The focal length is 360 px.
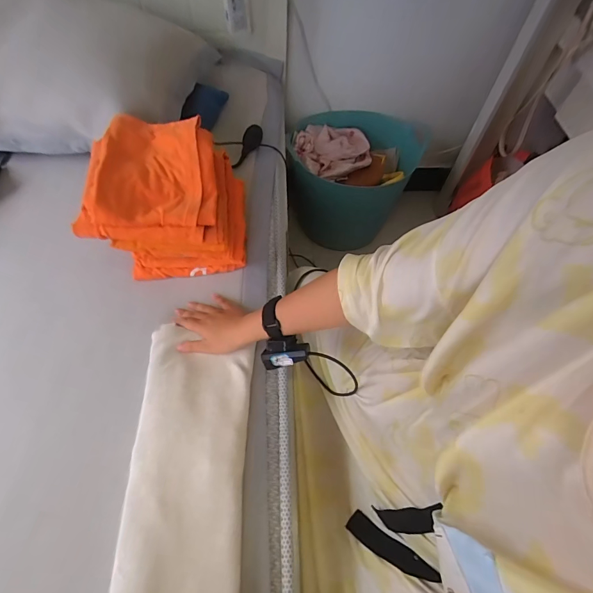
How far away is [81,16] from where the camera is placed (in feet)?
2.126

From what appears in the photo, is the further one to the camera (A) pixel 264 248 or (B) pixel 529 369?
(A) pixel 264 248

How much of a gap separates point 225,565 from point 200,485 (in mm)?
100

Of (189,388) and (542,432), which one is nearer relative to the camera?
(542,432)

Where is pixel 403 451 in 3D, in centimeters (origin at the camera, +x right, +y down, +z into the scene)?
(14.4, 21.0, 47.3)

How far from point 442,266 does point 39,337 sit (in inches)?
23.43

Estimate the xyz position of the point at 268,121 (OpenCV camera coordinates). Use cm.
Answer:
(-7.6, -45.4, 94.8)

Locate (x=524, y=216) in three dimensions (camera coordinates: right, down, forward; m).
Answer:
(0.162, -0.056, 0.261)

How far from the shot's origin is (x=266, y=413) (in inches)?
21.87

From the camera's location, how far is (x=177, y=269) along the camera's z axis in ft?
2.193

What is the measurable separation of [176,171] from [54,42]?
34.3 cm

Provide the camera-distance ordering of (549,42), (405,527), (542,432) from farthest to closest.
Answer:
(549,42), (405,527), (542,432)

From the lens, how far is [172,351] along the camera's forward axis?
0.571 meters

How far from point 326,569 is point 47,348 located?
1.786 feet

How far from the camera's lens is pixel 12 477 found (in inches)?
18.37

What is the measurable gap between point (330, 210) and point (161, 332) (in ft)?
2.607

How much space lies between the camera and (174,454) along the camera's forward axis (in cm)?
47.5

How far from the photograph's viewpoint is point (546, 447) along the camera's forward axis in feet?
0.839

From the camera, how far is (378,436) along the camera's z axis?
51.6 cm

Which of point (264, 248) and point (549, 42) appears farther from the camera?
point (549, 42)

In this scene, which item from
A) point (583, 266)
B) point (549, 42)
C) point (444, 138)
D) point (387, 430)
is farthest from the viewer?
point (444, 138)

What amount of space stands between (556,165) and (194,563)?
0.543 m

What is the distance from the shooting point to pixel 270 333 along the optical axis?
513 mm
